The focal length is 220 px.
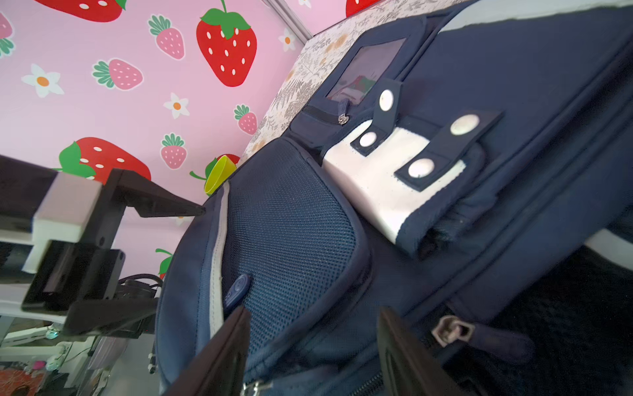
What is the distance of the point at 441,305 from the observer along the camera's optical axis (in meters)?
0.100

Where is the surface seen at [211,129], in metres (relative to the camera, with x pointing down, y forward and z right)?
(-0.186, 0.695, -0.319)

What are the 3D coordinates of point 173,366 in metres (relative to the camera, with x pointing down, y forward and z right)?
(0.097, 0.132, -0.083)

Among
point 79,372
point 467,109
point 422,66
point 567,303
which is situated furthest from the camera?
point 79,372

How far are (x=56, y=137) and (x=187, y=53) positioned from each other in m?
0.369

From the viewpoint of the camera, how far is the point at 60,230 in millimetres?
132

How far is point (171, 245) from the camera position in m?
0.733

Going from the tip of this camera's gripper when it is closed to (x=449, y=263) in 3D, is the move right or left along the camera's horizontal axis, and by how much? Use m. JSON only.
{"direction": "right", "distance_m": 0.065}

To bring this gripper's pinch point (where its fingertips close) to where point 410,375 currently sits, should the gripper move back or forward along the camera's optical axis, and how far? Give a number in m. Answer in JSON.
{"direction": "back", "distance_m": 0.031}

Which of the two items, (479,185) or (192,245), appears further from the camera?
(192,245)

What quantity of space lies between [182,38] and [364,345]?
2.544ft

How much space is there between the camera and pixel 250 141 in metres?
0.761

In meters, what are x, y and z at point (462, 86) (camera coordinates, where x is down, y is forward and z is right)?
(-0.064, 0.143, 0.097)

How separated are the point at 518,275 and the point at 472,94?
0.099m

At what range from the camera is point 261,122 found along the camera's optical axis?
692mm

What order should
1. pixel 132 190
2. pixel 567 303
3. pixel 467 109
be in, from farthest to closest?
pixel 132 190 > pixel 467 109 > pixel 567 303

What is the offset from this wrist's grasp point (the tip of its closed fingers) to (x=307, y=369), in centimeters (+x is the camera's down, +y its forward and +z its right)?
(2.8, 1.0, -0.1)

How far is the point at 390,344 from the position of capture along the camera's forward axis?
0.077 m

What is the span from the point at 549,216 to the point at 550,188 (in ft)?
0.038

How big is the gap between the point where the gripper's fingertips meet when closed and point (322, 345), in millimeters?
23

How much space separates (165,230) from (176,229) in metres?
0.031

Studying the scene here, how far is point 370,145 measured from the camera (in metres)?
0.169

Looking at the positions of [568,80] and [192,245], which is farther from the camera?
[192,245]

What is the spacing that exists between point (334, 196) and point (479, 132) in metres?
0.085

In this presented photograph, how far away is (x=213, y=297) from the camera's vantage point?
0.483 ft

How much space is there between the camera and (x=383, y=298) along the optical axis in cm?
10.9
